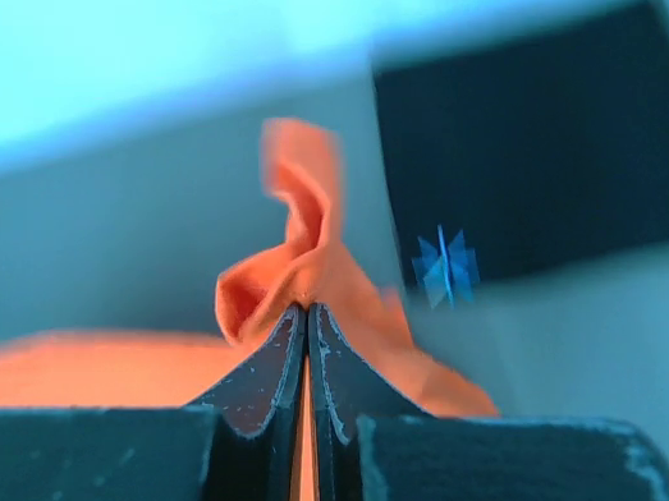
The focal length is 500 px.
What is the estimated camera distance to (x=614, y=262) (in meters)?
0.445

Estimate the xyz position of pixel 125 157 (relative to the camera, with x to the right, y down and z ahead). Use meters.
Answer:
(-0.249, -0.110, 0.586)

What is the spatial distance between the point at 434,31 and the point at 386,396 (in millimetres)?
467

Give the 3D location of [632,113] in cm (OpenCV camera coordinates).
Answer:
(27.1, -12.5, 45.9)

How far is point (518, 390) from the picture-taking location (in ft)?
1.458

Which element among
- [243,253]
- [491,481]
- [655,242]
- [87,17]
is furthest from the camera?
[243,253]

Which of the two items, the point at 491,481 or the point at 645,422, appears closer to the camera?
the point at 491,481

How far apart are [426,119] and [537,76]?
0.114 meters

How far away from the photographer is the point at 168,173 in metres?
0.569

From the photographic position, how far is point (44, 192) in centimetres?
60.1

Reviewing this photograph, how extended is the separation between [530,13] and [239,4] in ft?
0.897

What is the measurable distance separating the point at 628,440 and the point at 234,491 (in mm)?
29

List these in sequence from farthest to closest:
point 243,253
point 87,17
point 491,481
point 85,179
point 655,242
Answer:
point 85,179 → point 243,253 → point 655,242 → point 87,17 → point 491,481

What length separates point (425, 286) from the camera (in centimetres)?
47.5

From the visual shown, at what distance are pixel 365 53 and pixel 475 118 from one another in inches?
4.94

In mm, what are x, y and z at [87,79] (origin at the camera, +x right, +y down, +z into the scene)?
(-233, -161, 460)

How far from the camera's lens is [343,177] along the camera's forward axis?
522 mm

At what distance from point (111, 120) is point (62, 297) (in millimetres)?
209

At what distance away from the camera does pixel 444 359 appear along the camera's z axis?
1.516 feet

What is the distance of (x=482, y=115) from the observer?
0.491m

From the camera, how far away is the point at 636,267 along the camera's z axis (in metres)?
0.444

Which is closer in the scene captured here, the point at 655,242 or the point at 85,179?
the point at 655,242

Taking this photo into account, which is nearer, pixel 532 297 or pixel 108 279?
pixel 532 297
